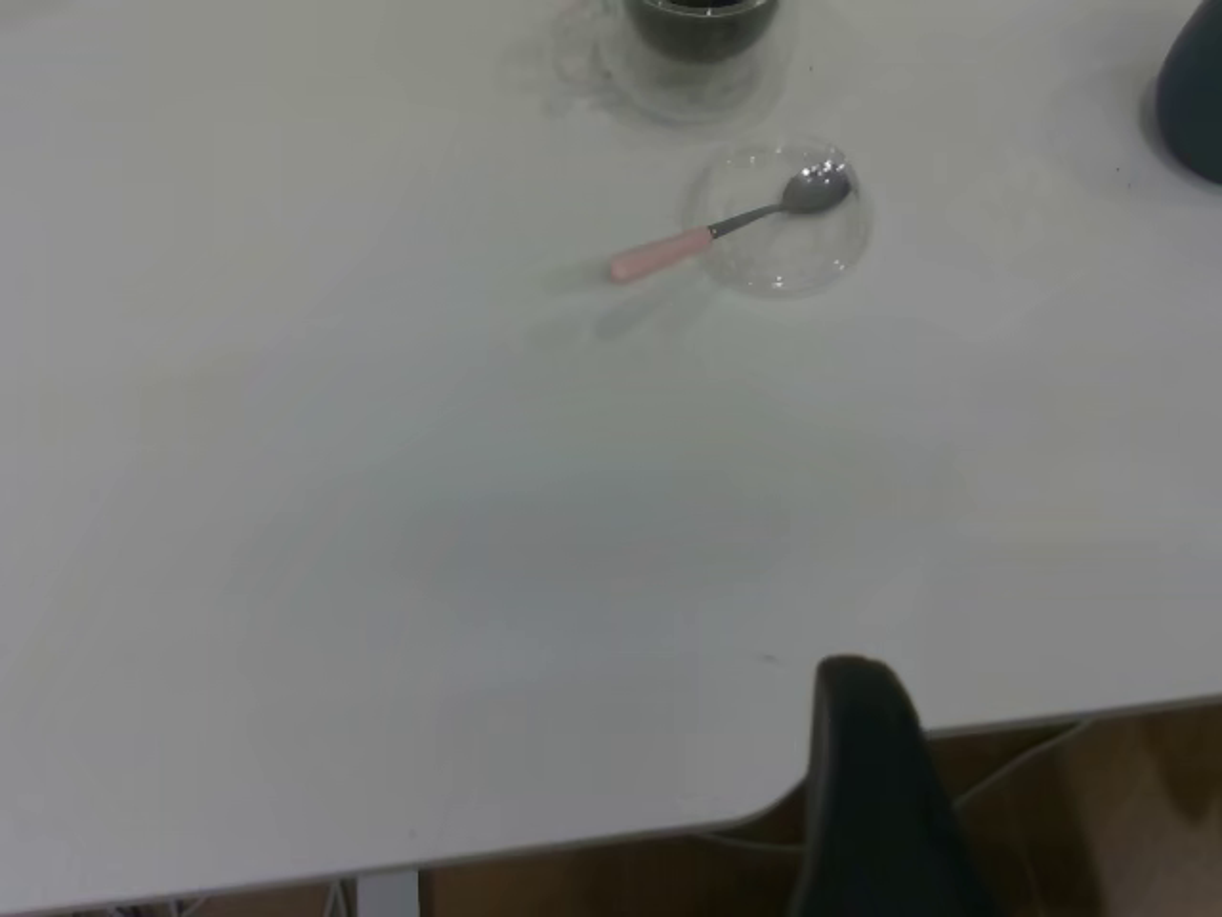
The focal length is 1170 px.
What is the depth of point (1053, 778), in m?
1.338
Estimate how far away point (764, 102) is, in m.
0.598
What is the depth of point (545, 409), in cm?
52.5
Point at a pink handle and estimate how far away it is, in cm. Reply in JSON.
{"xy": [655, 256], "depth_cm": 54.3}
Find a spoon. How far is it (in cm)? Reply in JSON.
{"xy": [821, 186], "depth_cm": 56.7}
